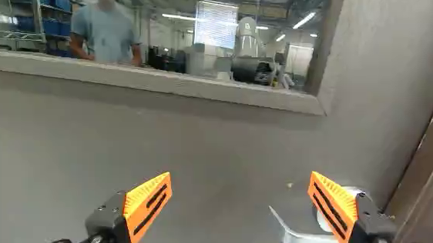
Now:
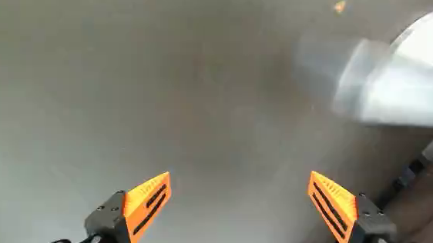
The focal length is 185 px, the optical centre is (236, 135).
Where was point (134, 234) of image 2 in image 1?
on the gripper
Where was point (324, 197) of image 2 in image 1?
on the gripper
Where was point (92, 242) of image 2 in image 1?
on the gripper
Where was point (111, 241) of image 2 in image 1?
on the gripper
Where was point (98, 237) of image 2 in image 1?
on the gripper
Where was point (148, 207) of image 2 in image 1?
on the gripper
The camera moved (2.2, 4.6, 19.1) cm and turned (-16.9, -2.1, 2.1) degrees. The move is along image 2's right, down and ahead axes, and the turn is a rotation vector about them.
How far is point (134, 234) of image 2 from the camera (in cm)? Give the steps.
Same point in image 1: it moves with the camera, so can't triangulate
Depth by eye ≈ 12.7 cm
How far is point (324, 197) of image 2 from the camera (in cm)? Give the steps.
Same point in image 1: it moves with the camera, so can't triangulate
Depth by eye ≈ 15.3 cm
